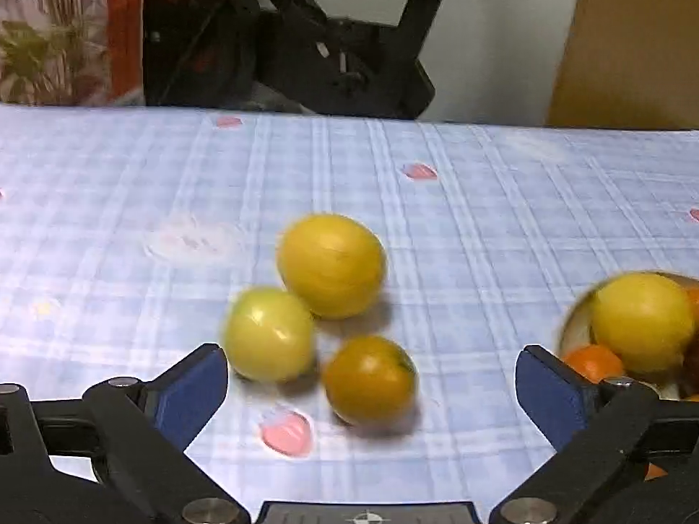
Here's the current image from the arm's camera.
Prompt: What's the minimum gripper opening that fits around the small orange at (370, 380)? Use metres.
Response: Approx. 0.046 metres

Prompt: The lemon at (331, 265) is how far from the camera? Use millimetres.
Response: Approx. 279 millimetres

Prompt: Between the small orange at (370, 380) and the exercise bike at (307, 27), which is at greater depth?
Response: The exercise bike

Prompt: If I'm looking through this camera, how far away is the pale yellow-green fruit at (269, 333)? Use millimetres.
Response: Approx. 247 millimetres

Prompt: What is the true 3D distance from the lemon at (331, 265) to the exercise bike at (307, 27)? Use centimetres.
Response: Approx. 69.8 centimetres

